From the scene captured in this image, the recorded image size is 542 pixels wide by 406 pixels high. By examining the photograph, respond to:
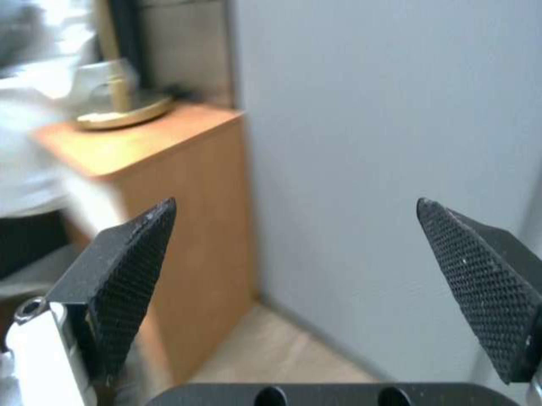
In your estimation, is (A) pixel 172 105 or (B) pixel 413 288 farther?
(A) pixel 172 105

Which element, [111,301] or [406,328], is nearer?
[111,301]

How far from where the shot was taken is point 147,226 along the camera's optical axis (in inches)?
3.83

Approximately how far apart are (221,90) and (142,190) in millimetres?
289

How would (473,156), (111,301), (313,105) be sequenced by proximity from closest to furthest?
1. (111,301)
2. (473,156)
3. (313,105)

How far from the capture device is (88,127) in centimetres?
61.8

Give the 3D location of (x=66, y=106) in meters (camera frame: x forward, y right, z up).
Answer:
(0.727, -0.548, 0.193)

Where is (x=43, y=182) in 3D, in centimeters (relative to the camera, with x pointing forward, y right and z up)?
(72.5, -60.8, 3.9)

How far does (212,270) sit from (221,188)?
0.16 meters

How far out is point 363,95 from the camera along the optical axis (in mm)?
472

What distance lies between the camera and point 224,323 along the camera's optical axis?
0.76m

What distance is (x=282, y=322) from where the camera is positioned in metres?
0.81

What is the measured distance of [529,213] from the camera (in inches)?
15.05

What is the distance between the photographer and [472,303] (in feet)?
0.29

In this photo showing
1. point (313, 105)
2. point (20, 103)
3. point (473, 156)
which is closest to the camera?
point (473, 156)

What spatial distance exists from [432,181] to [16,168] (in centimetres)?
93.1

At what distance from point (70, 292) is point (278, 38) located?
53.6 centimetres

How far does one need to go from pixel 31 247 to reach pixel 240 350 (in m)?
0.60

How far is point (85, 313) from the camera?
70 mm

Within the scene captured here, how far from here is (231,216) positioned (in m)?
0.71

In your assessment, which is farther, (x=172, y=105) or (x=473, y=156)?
(x=172, y=105)

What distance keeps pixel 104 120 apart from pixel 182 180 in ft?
0.72

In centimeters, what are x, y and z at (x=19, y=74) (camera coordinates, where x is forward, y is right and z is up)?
(66.2, -61.3, 23.3)
